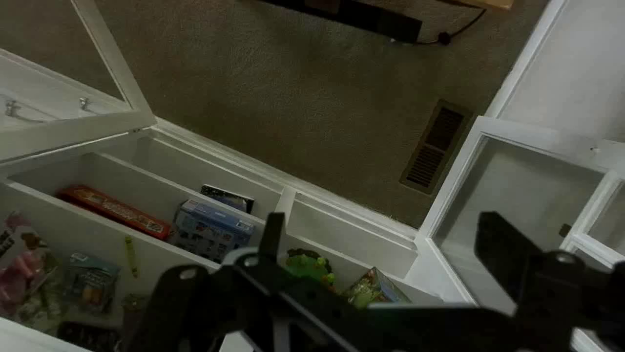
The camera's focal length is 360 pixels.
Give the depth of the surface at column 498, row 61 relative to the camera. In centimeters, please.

119

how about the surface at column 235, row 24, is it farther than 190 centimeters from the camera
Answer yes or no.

No

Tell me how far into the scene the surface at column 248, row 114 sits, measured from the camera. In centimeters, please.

131

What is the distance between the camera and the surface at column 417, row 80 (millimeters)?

1222

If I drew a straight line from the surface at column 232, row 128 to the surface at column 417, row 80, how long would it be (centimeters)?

68

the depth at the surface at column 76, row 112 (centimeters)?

110

